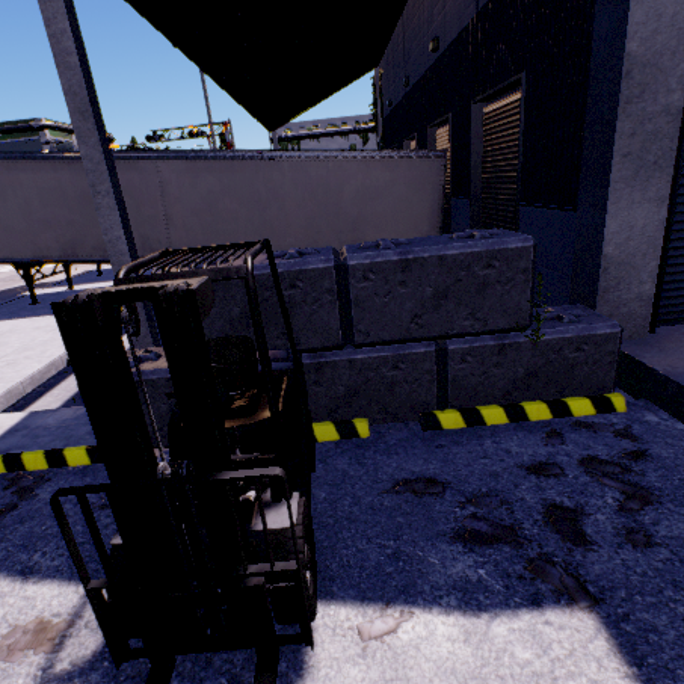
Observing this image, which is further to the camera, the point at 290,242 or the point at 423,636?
the point at 290,242

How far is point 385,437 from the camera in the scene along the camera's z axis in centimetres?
513

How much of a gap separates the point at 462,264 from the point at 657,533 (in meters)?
2.89

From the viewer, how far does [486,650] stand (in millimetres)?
2635

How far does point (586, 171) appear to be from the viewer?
240 inches

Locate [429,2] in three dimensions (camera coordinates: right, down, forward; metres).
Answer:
(2.42, -9.26, 14.35)

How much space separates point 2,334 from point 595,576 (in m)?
12.4

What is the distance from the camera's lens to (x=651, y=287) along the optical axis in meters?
5.97

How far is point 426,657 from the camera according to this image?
2.62 m

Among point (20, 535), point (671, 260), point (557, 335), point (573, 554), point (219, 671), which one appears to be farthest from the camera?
point (671, 260)

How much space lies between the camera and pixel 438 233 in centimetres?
1395

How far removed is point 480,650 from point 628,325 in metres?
4.86

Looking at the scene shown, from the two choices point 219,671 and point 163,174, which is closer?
point 219,671

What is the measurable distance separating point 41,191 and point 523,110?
1205 centimetres

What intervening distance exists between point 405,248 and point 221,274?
2571 mm

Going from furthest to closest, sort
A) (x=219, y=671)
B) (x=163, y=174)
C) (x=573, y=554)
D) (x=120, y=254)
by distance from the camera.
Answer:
1. (x=163, y=174)
2. (x=120, y=254)
3. (x=573, y=554)
4. (x=219, y=671)

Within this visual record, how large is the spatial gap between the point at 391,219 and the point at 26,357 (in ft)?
31.0

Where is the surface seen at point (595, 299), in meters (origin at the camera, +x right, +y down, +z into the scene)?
(3.11, -0.49, 6.01)

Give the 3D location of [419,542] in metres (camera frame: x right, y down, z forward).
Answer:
(0.59, 1.53, 3.53)

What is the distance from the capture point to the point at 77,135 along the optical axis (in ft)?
18.0

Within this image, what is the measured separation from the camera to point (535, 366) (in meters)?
5.35

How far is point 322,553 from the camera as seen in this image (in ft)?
11.5

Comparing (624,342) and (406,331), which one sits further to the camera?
(624,342)
